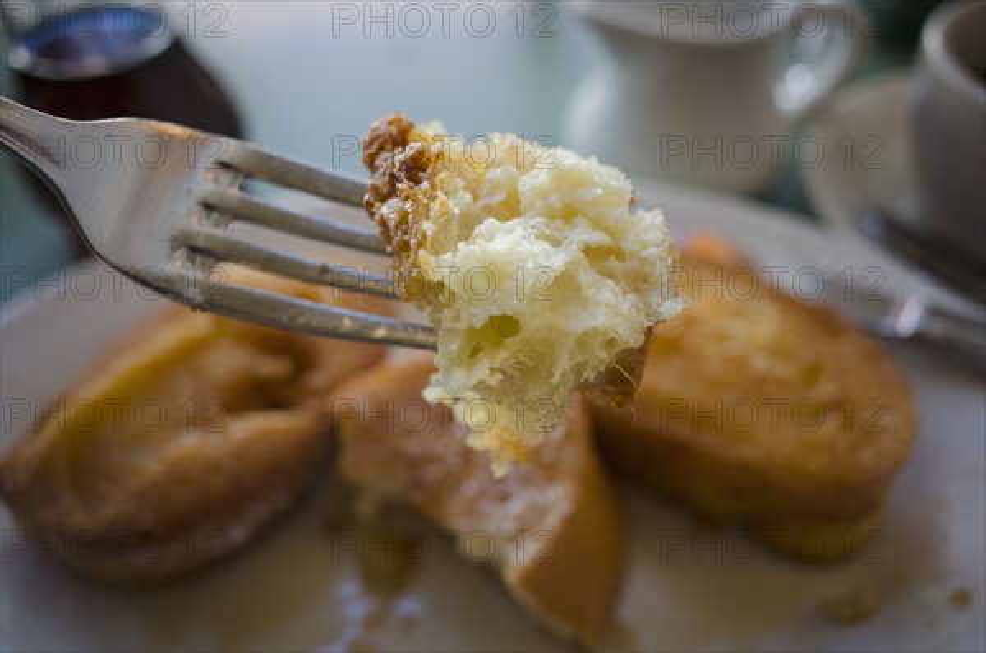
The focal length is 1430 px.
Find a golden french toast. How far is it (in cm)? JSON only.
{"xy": [518, 268], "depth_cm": 21.2}
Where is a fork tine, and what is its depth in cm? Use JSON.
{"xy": [304, 316], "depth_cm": 24.3}
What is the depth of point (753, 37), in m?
0.346
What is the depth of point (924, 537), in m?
0.282
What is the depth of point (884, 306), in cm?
31.4
